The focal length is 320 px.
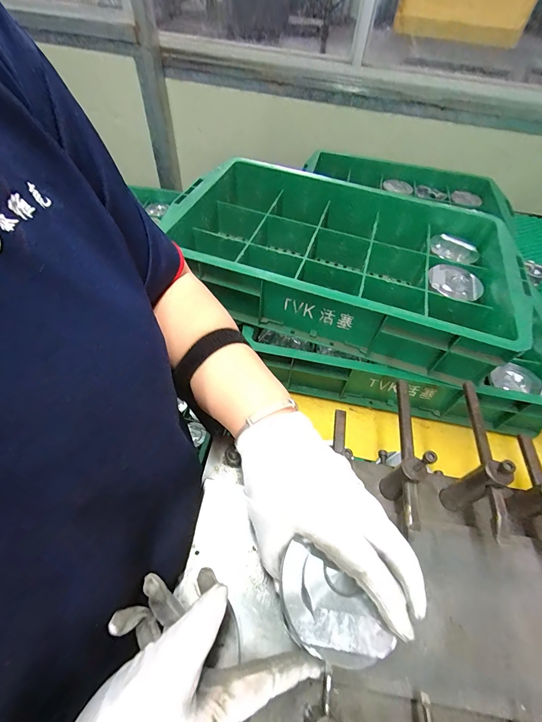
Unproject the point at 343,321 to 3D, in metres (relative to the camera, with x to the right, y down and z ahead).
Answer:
(0.099, -0.054, 0.439)

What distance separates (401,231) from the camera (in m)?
0.613

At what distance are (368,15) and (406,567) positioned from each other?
1.388 m

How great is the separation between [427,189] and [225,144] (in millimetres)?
844

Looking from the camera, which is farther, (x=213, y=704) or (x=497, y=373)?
(x=497, y=373)

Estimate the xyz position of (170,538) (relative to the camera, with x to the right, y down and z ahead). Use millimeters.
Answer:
(-80, 141, 256)

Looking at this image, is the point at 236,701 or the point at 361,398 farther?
the point at 361,398

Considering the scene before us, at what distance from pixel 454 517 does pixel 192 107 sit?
1.481 metres

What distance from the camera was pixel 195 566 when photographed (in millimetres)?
264

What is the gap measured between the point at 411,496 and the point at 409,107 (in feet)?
4.001

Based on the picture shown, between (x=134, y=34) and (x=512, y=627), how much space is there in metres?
1.527

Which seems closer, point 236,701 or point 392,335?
point 236,701

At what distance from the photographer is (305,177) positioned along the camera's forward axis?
24.39 inches

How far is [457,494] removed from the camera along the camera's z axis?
0.977 ft

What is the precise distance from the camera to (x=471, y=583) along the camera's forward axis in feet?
0.891

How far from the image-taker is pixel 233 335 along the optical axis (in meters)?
0.305

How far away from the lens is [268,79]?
1.098 m

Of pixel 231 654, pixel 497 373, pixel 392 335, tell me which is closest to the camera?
pixel 231 654

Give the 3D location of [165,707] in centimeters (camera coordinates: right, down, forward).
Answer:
(-5.3, 17.3, 16.1)

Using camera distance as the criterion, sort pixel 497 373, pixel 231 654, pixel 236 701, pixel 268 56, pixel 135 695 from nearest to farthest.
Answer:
pixel 135 695 → pixel 236 701 → pixel 231 654 → pixel 497 373 → pixel 268 56

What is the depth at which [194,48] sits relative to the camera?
1077 millimetres

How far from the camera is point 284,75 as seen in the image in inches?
42.18

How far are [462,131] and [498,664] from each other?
4.054 feet
